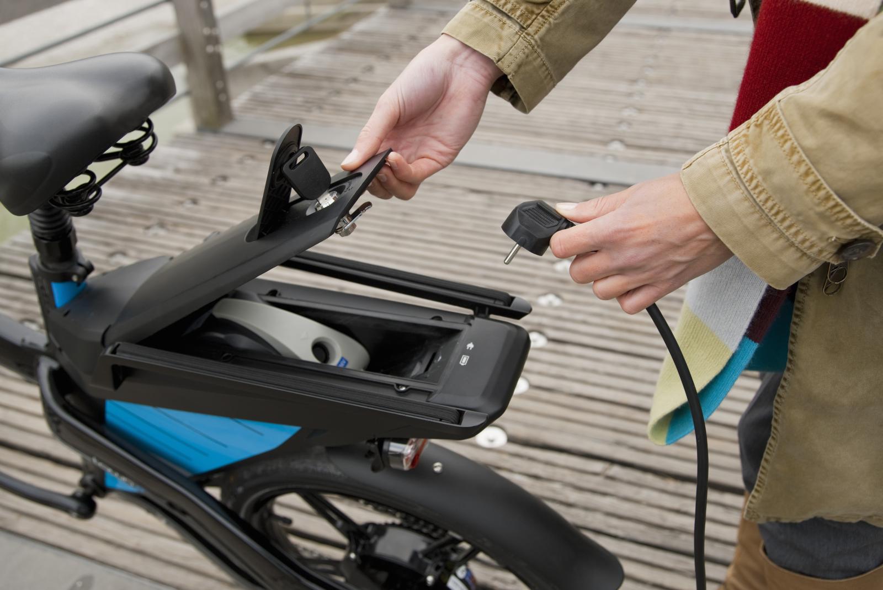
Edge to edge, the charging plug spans 4.0 centimeters.
